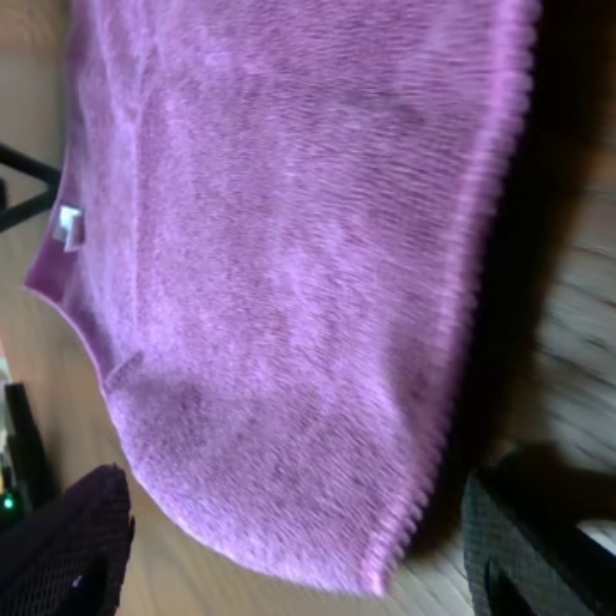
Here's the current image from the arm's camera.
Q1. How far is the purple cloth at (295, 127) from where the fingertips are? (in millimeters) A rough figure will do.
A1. roughly 84 millimetres

